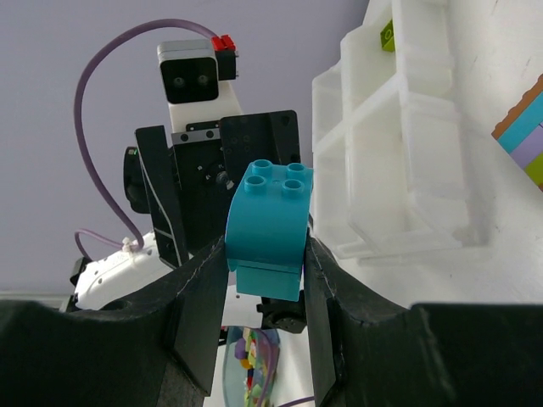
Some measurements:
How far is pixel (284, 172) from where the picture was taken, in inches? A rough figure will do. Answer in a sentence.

The camera is 6 inches from pixel (284, 172).

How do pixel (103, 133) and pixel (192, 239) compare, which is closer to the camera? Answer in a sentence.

Pixel (192, 239) is closest.

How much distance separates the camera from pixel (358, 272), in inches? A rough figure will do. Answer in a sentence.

I'd say 22 inches.

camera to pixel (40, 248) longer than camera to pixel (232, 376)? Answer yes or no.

no

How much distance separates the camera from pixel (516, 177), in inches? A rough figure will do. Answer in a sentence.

The camera is 12 inches from pixel (516, 177).

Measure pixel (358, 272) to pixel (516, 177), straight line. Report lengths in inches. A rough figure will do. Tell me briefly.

12 inches or so.

